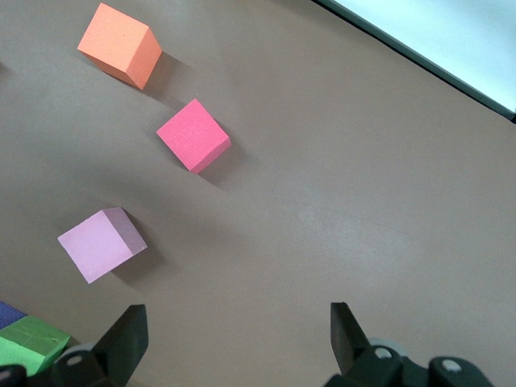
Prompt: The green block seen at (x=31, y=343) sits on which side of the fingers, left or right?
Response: Left

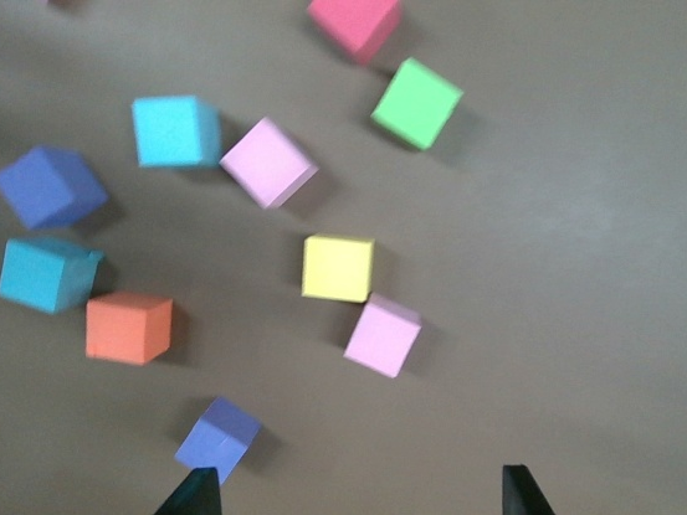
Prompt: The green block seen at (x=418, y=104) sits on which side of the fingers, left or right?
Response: Right

